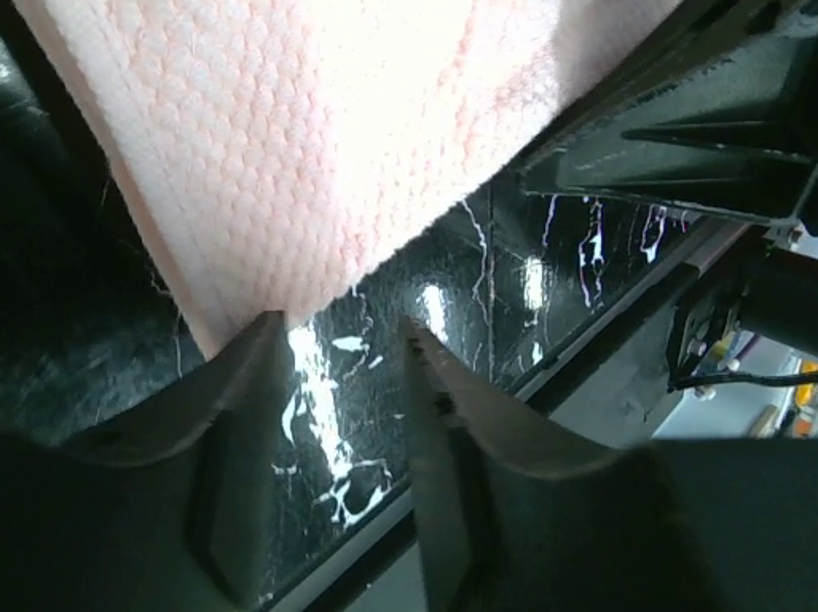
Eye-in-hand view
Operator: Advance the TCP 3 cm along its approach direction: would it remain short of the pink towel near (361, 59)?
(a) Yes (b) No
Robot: (a) Yes
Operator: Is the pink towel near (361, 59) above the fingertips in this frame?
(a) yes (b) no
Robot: (a) yes
